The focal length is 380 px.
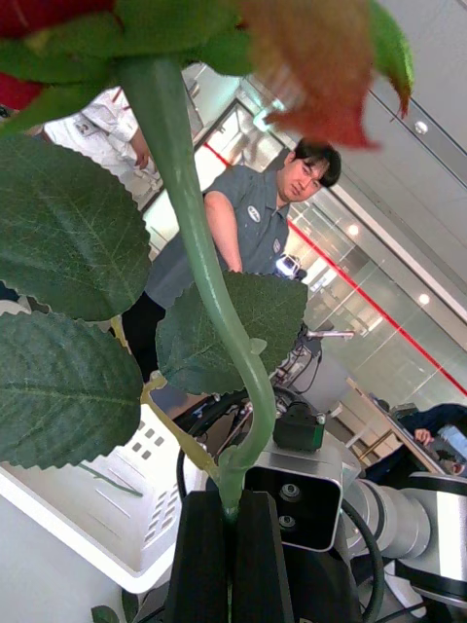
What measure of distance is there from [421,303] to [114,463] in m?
4.39

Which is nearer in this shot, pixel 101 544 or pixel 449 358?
pixel 101 544

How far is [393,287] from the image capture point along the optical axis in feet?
14.49

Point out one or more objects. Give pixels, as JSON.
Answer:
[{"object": "red bloom", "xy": [49, 14]}]

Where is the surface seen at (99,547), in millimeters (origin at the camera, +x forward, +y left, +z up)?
(520, 181, -325)

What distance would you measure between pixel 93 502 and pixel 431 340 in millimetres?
4507

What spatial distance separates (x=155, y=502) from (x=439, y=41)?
2.97m

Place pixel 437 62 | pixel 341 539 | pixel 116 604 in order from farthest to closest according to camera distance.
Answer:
pixel 437 62, pixel 116 604, pixel 341 539

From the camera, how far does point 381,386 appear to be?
4.46 meters

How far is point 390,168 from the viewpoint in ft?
12.49

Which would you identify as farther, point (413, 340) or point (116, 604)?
point (413, 340)

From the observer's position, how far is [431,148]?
310.1 centimetres

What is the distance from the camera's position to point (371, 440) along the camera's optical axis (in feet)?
12.90

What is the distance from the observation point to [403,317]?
4.40 m

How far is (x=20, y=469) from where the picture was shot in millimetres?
560

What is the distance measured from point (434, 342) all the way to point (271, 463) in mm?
4785

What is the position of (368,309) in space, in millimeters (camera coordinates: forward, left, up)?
(4475, -1603, 31)

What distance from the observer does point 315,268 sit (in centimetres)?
455.0
